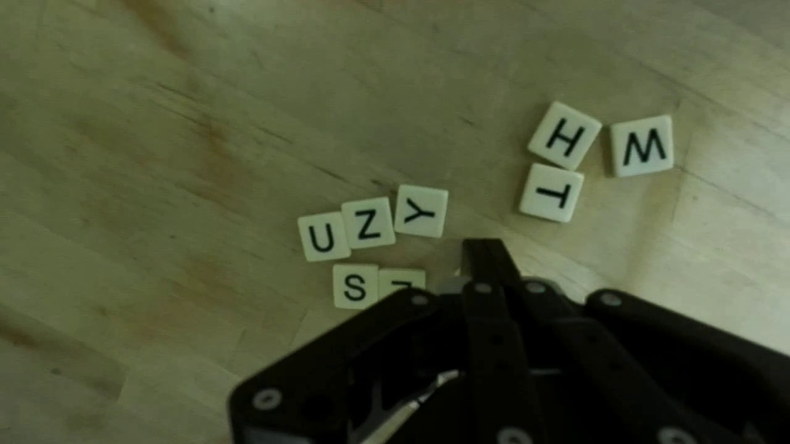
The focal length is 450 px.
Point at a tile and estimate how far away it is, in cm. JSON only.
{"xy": [569, 130], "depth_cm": 15.7}
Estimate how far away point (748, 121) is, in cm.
15.3
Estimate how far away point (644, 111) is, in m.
0.157
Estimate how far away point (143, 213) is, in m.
0.192
